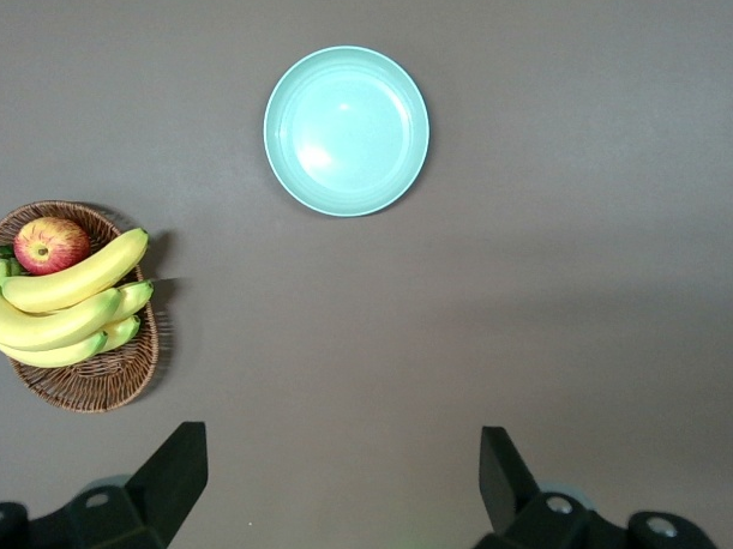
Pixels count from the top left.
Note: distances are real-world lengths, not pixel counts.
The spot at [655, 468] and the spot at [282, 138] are 676 mm apart.
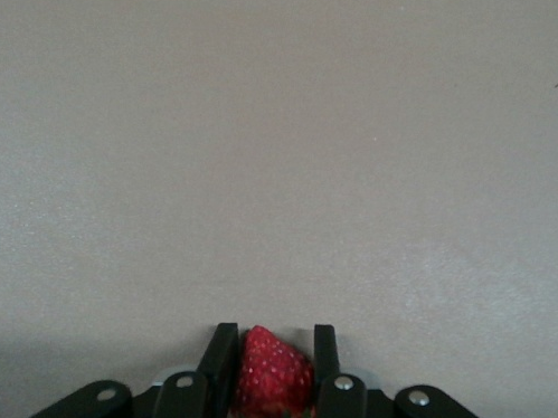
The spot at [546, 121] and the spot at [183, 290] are 180 mm apart.
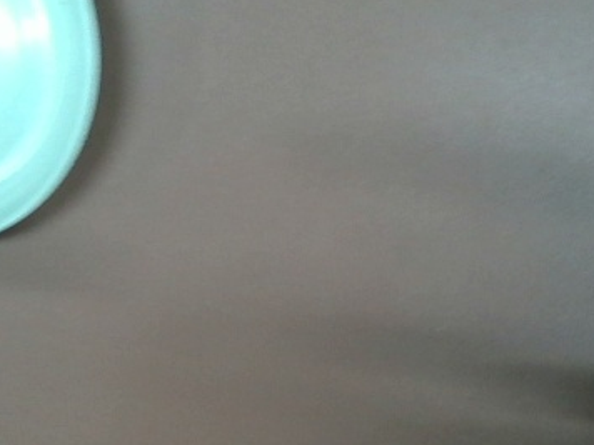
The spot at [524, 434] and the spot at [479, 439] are 28 mm apart.
